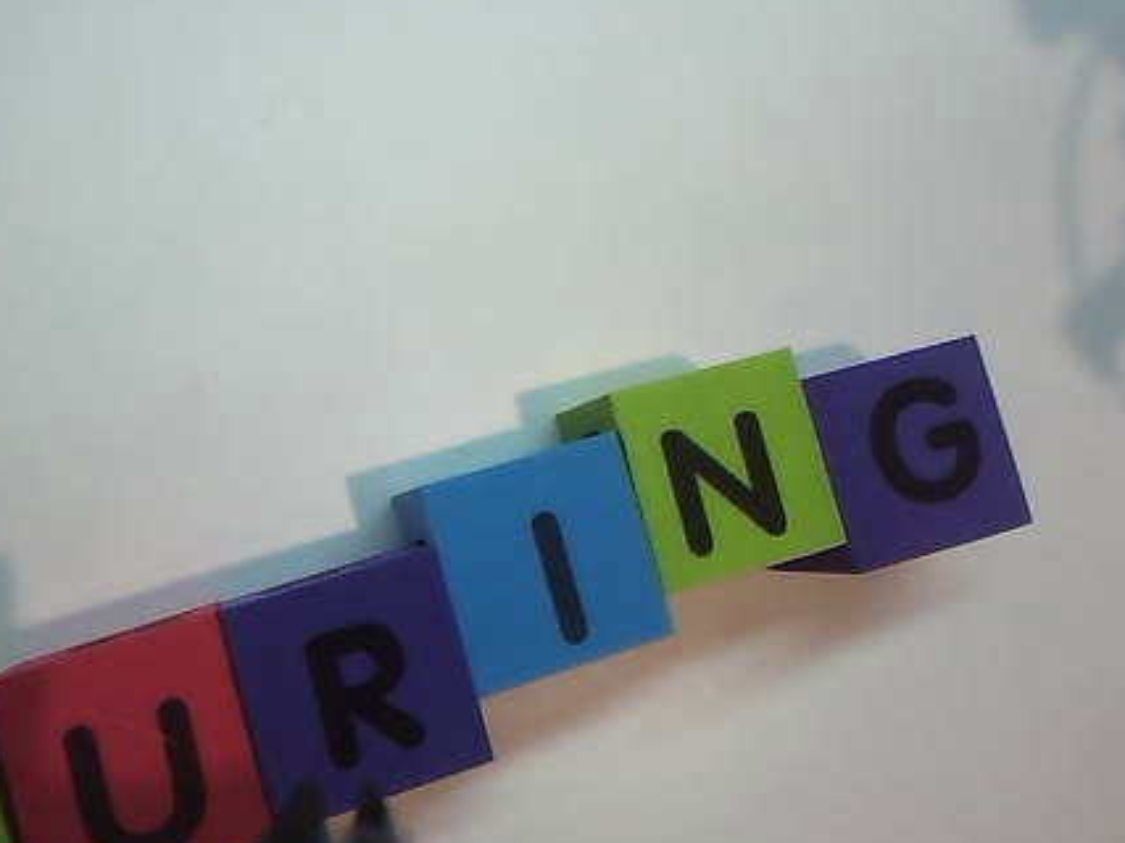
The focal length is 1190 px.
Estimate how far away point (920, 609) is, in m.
0.348
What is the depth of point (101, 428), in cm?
31.6
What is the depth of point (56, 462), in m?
0.312
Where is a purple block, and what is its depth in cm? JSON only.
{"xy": [351, 665], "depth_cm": 26.8}
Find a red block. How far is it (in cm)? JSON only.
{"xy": [122, 731], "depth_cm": 25.8}
